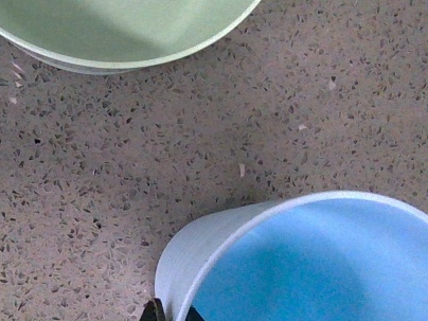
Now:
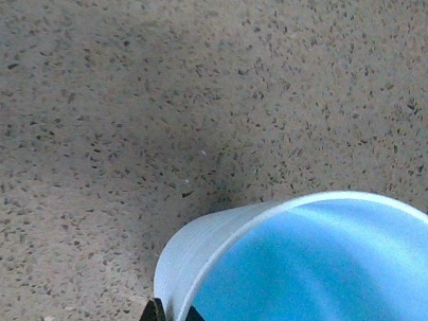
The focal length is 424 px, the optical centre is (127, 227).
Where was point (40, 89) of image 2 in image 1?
out of view
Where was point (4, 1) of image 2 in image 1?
hidden
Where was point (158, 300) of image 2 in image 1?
on the gripper
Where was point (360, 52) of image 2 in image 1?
out of view
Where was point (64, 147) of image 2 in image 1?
out of view
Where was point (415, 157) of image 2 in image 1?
out of view
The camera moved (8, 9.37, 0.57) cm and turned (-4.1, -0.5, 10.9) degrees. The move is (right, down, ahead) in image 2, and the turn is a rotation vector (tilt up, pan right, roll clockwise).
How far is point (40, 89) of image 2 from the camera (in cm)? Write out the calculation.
Match in image 1: out of view, so can't triangulate
Depth by eye ≈ 17.7 cm
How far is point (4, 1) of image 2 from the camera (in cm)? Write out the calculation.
Match in image 1: hidden, so can't triangulate
Depth by eye ≈ 17.2 cm
